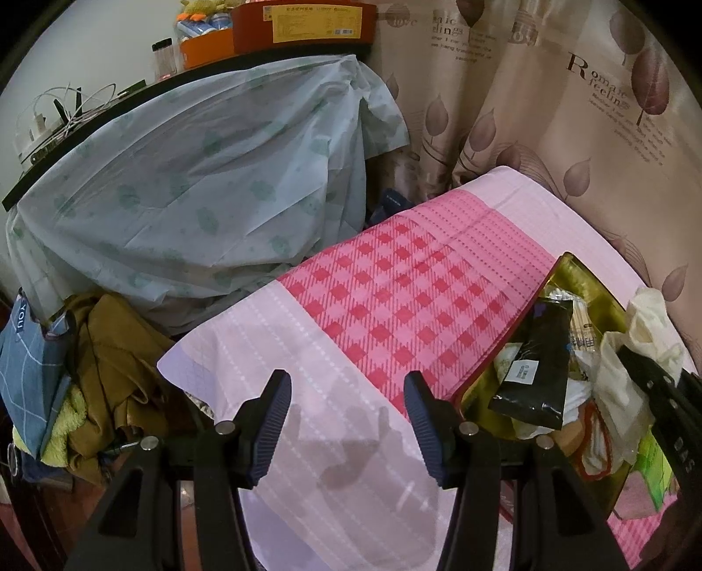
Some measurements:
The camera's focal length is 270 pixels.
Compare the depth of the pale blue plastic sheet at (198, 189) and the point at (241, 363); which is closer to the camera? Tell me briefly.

Going with the point at (241, 363).

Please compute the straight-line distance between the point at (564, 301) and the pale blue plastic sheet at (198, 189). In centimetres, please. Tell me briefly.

Around 66.1 cm, point to point.

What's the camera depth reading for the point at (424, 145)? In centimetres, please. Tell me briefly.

That's 48.4 cm.

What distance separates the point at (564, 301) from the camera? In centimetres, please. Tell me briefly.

It's about 20.6 cm away.

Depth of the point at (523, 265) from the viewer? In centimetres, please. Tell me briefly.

Approximately 26.6 cm.

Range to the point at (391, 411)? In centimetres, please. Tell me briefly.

Close to 17.7 cm.

